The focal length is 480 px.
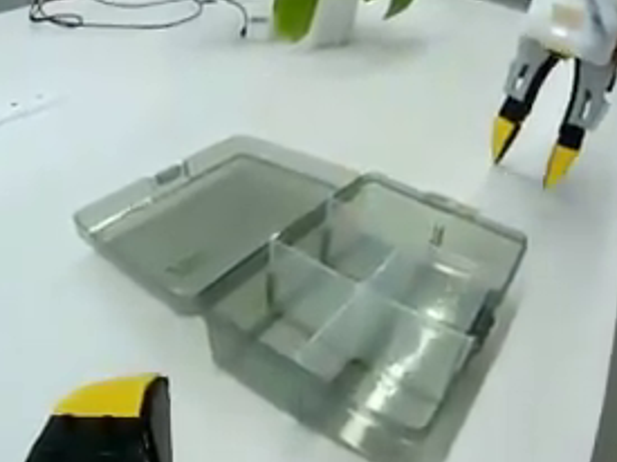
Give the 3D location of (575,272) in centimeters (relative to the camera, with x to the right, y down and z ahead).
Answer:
(19.9, 3.6, 31.7)

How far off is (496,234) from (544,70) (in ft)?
0.639

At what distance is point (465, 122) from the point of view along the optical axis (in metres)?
0.537

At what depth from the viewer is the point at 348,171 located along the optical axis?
0.333 m

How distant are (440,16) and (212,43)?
0.727m

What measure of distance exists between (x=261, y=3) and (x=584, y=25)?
2.788 ft

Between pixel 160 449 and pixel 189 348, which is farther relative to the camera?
pixel 189 348

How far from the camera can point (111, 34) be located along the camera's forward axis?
703 mm

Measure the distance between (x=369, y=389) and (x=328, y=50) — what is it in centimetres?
61.9

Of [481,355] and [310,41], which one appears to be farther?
[310,41]

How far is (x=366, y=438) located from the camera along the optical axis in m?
0.210

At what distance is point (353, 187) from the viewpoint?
1.011 ft

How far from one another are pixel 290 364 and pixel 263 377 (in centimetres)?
3.1

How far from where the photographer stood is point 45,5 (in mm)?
870

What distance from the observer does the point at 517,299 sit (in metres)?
0.293

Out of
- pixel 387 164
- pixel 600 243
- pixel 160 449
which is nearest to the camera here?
pixel 160 449

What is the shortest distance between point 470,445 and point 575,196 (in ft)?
1.028

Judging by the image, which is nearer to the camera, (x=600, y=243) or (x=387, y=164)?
(x=600, y=243)

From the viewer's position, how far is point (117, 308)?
262 mm

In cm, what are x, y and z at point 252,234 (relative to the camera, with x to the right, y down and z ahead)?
(-3.5, 0.2, 29.0)

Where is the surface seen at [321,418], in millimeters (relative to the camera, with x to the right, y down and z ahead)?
(3, 90, 217)

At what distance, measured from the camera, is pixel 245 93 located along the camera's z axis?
539mm

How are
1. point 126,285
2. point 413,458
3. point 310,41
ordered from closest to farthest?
point 413,458, point 126,285, point 310,41
